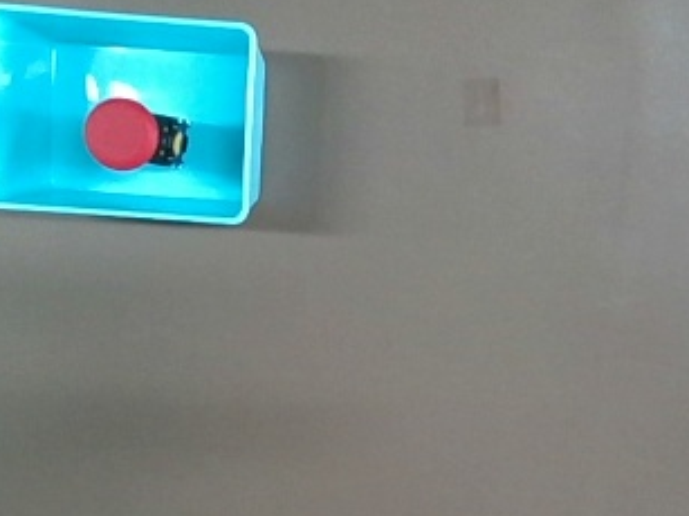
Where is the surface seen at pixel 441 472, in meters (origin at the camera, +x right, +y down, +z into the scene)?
(0.064, 0.141, 0.566)

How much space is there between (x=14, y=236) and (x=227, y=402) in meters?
0.167

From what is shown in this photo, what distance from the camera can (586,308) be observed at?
0.548 meters

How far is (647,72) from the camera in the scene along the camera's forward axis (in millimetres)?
530

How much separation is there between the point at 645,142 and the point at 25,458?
0.446 meters

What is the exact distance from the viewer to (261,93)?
52.0 centimetres

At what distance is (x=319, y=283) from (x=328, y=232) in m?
0.033

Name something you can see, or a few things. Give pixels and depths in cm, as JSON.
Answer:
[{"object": "box", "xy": [12, 106], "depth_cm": 52.0}, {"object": "button", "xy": [117, 133], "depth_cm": 47.9}]

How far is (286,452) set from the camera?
57.2cm

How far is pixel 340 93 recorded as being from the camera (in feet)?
1.799

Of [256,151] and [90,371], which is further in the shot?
[90,371]

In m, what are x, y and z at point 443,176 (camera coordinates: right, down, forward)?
(0.063, -0.051, 0.548)

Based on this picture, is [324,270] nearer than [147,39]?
No

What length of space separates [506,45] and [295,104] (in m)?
0.136

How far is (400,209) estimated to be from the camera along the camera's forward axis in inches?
21.73

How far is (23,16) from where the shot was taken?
0.495 meters

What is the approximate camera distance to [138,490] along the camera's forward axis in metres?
0.582
